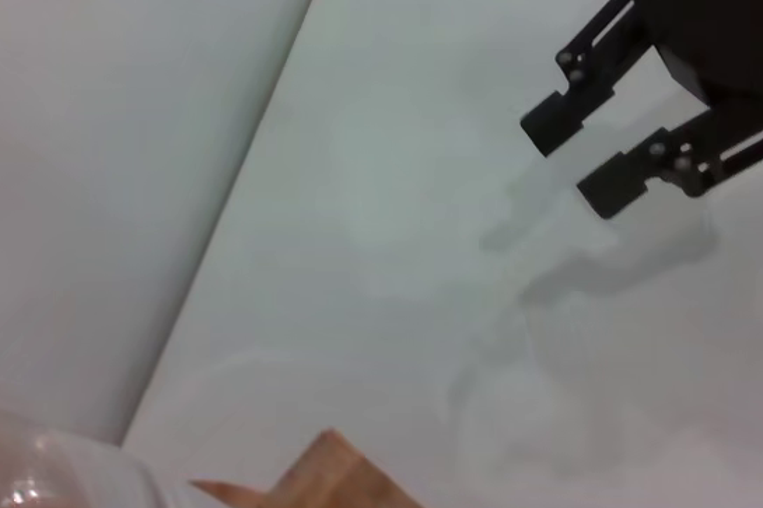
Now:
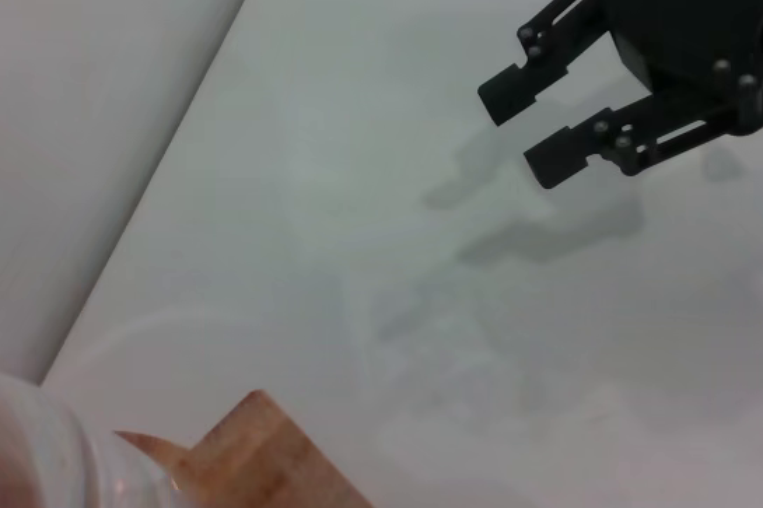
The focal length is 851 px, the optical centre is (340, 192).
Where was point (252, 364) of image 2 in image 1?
[313, 425]
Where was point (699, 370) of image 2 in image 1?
out of view
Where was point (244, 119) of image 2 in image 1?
[287, 172]
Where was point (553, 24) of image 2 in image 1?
[593, 45]
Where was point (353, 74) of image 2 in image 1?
[394, 117]
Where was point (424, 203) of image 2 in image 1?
[478, 243]
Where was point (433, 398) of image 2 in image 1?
[505, 450]
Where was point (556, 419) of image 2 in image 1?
[640, 465]
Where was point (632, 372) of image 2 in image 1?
[719, 409]
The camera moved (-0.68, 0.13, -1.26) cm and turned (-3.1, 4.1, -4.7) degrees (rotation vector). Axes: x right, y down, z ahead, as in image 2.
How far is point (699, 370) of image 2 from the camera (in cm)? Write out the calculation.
Match in image 1: out of view, so can't triangulate
Depth: about 35.5 cm
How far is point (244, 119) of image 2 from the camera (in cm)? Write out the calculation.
Match in image 1: (287, 172)
Lens distortion: small
Without the rotation = (287, 172) rotated by (3.1, -4.1, 4.7) degrees = (229, 119)
Shift in x = 229 - 244 = -15 px
Pixels from centre = 229 - 340 = -111 px
Depth = (focal length * move right - pixels from centre * move ahead) / shift = (851 * (-0.68) - (-111) * (-1.26)) / (-15) = (-578.68 - 139.86) / (-15) = -718.54 / (-15) = 47.9 cm
